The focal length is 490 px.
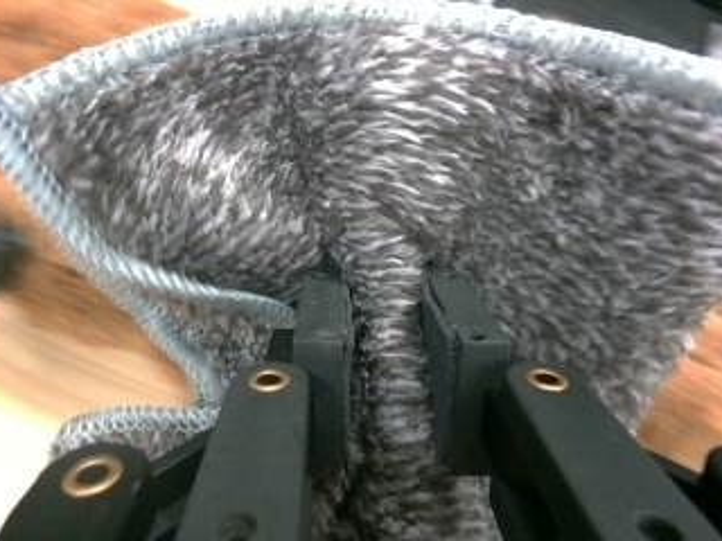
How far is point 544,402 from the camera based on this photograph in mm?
64

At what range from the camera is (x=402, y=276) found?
94 millimetres

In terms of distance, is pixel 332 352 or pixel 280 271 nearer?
pixel 332 352

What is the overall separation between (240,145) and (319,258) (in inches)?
1.09

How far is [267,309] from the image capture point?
104 millimetres

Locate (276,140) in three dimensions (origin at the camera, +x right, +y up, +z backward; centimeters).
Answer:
(-1.7, 2.6, -9.6)

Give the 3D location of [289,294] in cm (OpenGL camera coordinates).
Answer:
(-1.6, -0.5, -10.6)

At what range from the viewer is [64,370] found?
8.09 inches

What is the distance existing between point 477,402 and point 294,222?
0.050m

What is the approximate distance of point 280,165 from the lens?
0.320ft

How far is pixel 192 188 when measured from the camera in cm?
9.3

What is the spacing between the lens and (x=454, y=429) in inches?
2.95

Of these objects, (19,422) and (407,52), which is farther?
(19,422)

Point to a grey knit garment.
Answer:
[425, 145]

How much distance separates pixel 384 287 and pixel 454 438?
3.0 cm

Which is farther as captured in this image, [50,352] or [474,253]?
[50,352]

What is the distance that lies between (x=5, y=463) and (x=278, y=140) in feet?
0.600

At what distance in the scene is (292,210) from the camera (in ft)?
0.326
